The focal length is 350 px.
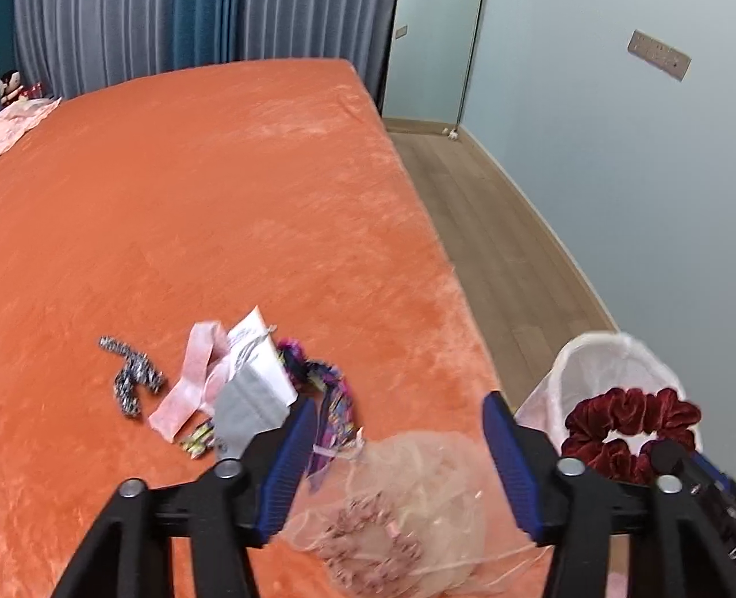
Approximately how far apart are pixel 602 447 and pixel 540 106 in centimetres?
154.1

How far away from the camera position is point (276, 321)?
374 millimetres

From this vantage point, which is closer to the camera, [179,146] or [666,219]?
[179,146]

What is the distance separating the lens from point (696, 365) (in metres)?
0.671

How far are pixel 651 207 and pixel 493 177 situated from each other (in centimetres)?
94.1

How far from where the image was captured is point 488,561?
22.5 cm

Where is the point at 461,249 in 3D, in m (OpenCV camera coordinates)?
(0.341, -0.184, 1.260)

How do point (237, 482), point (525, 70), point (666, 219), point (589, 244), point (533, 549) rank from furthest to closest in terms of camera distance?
point (525, 70), point (589, 244), point (666, 219), point (533, 549), point (237, 482)

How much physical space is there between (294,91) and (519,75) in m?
1.125

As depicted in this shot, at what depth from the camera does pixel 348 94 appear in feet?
2.940

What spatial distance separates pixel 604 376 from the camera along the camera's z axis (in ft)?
1.329

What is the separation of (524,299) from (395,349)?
36.21 inches

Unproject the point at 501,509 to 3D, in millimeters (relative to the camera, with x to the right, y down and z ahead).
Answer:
(115, 188, 259)

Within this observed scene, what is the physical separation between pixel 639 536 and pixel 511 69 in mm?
1888

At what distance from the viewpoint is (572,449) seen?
17.1 cm

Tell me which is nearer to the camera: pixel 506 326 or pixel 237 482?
pixel 237 482

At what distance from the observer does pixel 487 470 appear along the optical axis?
0.284m

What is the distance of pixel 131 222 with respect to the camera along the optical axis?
464 millimetres

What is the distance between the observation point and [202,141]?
64.8 centimetres

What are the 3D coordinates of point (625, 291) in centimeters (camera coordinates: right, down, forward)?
(84.9, -3.0, 95.1)

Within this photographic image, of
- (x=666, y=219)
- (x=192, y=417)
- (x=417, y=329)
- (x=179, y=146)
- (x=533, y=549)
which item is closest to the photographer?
(x=533, y=549)

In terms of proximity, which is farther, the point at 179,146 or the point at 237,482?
the point at 179,146

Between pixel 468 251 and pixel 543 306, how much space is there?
0.339 metres
